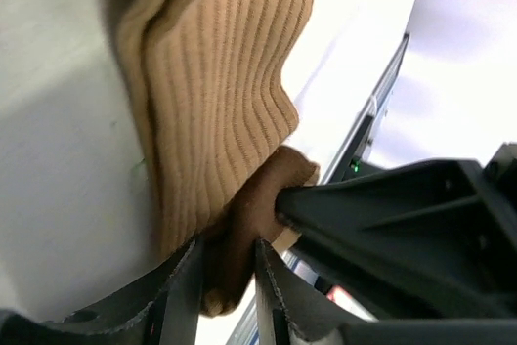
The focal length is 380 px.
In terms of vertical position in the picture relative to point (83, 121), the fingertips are further down.
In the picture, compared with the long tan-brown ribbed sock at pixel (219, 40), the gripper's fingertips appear lower.
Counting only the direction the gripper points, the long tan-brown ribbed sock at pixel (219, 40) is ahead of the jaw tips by 18 millimeters.
